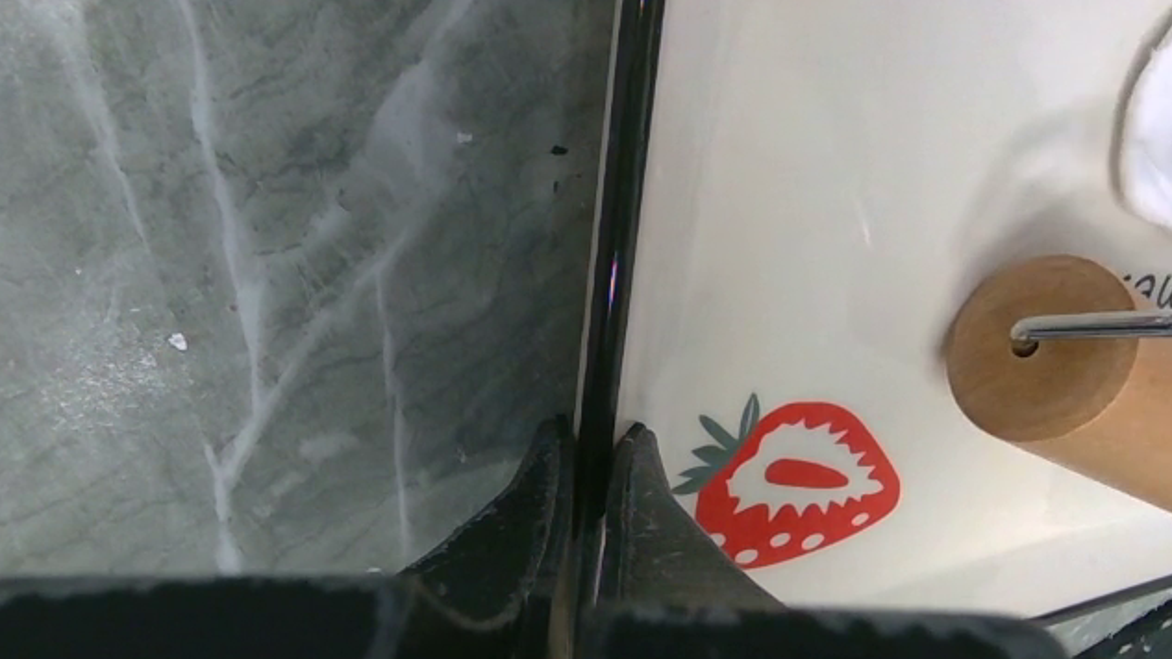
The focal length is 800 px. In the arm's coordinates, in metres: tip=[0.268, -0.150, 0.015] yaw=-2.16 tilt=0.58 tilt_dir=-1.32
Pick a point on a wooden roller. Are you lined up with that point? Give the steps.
Wooden roller: at (1134, 410)
Spot straight below the gripper: (592, 425)
Error right in the image ~ 0.099 m
Error up in the image ~ 0.003 m
Image right, in the arm's axes = (cos(yaw), sin(yaw)) = (cos(-2.16), sin(-2.16)) = (-0.556, -0.831)
Image up, in the arm's axes = (-sin(yaw), cos(yaw)) = (0.831, -0.556)
Move = error right * image right + error up * image up = 0.099 * (-0.556, -0.831) + 0.003 * (0.831, -0.556) = (-0.053, -0.084) m
New position = tip + move = (0.268, -0.150) + (-0.053, -0.084) = (0.215, -0.234) m
Length of the move = sqrt((-0.053)**2 + (-0.084)**2) = 0.099 m
Lined up (within 0.02 m)? 0.099 >= 0.02, so no
